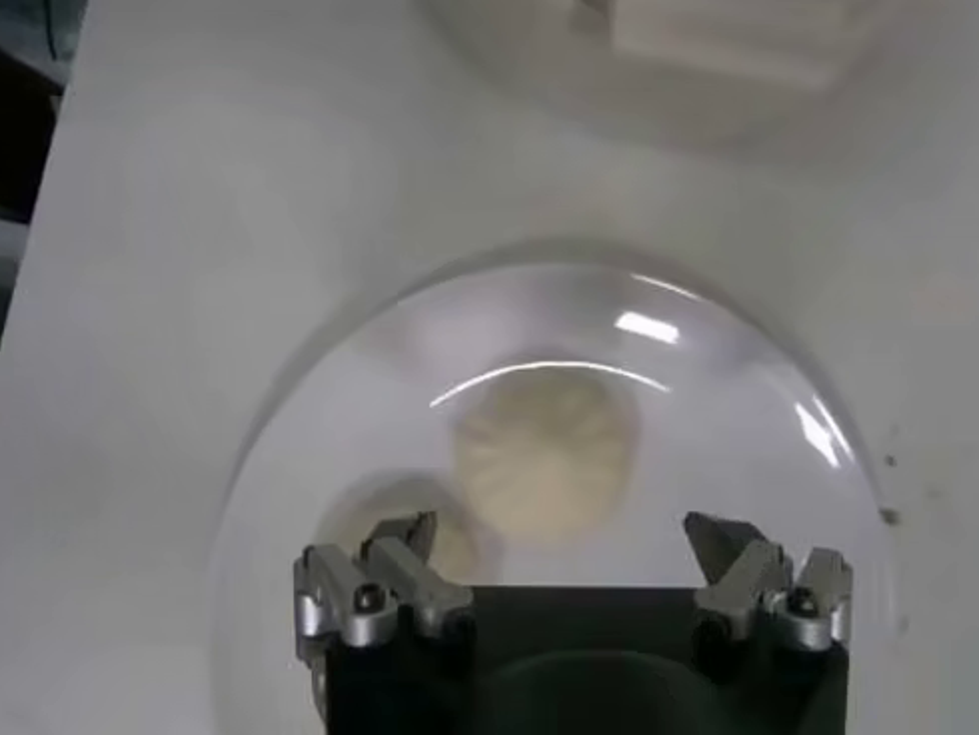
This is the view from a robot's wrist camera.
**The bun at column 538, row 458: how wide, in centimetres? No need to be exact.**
About 8 cm.

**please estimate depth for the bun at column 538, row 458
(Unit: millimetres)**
About 307 mm.

